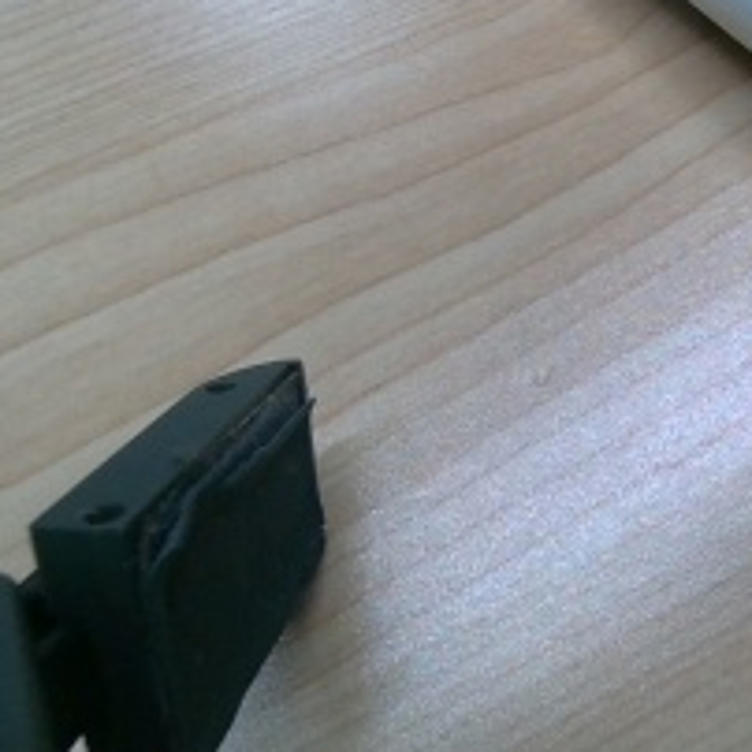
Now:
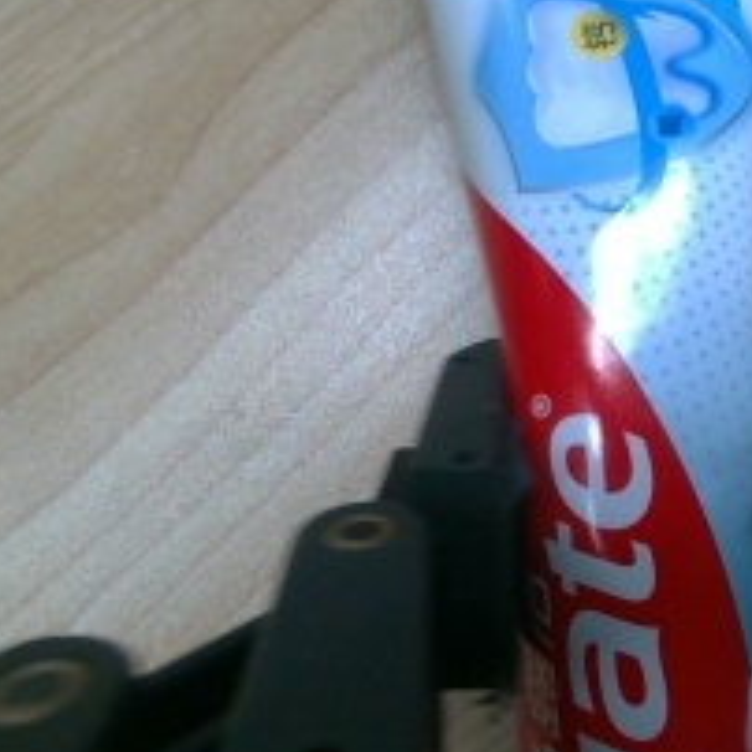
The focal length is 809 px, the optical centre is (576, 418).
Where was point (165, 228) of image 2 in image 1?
[606, 75]
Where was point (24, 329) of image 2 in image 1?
[478, 125]
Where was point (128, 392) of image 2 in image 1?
[555, 178]
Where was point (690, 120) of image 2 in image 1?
out of view
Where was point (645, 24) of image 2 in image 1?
out of view
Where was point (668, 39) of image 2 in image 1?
out of view
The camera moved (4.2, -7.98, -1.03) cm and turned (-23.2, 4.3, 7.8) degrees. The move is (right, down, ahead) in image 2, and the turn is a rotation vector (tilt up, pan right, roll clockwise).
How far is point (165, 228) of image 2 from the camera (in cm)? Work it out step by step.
In image 1: (606, 75)
Lens distortion: small
Without the rotation = (606, 75) rotated by (23.2, -4.3, -7.8) degrees = (454, -422)
Parallax in y = -422 - 228 = -650 px
Pixels from centre = -422 - 418 = -840 px
Depth = (focal length * move down - pixels from centre * move ahead) / parallax = (809 * (-7.98) - (-840) * (-1.03)) / (-650) = (-6455.82 - 865.2) / (-650) = -7321.02 / (-650) = 11.3 cm
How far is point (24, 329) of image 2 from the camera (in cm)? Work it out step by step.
In image 1: (478, 125)
Lens distortion: small
Without the rotation = (478, 125) rotated by (23.2, -4.3, -7.8) degrees = (300, -319)
Parallax in y = -319 - 329 = -648 px
Pixels from centre = -319 - 418 = -737 px
Depth = (focal length * move down - pixels from centre * move ahead) / parallax = (809 * (-7.98) - (-737) * (-1.03)) / (-648) = (-6455.82 - 759.11) / (-648) = -7214.93 / (-648) = 11.1 cm
